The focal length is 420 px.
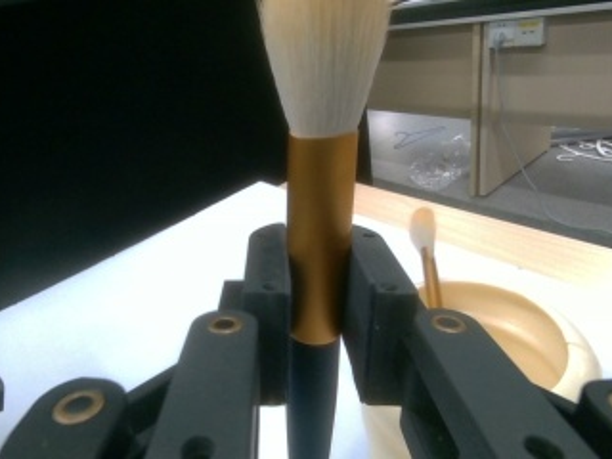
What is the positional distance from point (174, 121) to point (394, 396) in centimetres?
119.4

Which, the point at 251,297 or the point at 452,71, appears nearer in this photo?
the point at 251,297

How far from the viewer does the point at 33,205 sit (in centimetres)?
97.9

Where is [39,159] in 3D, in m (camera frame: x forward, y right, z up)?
(0.961, -0.651, 0.170)

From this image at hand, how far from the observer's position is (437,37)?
162.4cm

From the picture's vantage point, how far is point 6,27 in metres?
0.872

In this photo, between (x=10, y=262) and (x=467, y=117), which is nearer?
(x=10, y=262)

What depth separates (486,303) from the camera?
0.228m

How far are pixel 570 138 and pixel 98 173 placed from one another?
2.124 metres

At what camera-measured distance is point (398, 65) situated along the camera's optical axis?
1.792 m

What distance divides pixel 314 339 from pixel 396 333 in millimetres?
25

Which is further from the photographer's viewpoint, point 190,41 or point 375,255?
point 190,41

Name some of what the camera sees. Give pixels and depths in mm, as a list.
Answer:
- big brush [322, 173]: 85 mm

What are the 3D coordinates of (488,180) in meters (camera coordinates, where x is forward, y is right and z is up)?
(1.768, 0.746, 0.200)

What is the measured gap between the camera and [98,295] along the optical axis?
45.2 cm

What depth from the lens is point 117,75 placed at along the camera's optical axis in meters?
1.018

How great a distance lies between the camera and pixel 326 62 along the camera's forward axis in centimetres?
7.5
